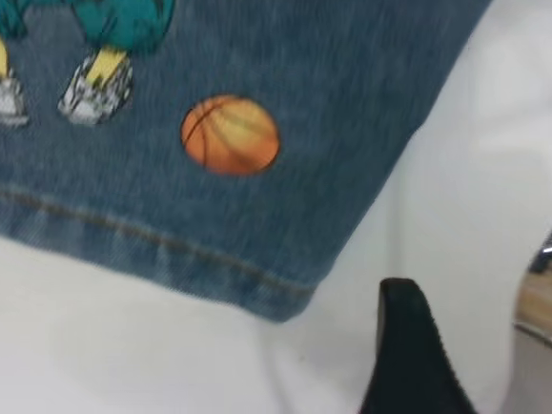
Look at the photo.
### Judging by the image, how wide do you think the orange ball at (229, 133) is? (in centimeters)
2.8 centimeters

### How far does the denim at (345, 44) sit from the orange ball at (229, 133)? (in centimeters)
4.2 centimeters

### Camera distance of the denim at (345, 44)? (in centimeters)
16.3 centimeters

